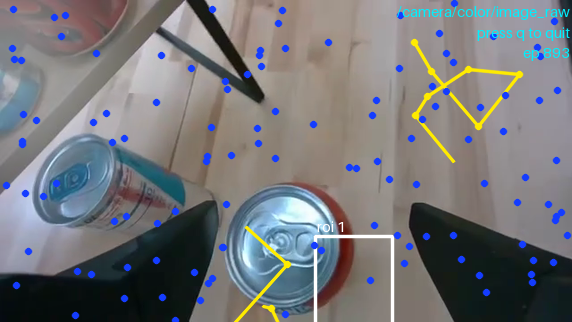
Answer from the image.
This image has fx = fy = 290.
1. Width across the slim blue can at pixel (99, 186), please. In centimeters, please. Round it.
5 cm
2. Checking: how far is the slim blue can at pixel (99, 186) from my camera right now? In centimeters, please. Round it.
15 cm
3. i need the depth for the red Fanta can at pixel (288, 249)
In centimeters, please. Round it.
13 cm
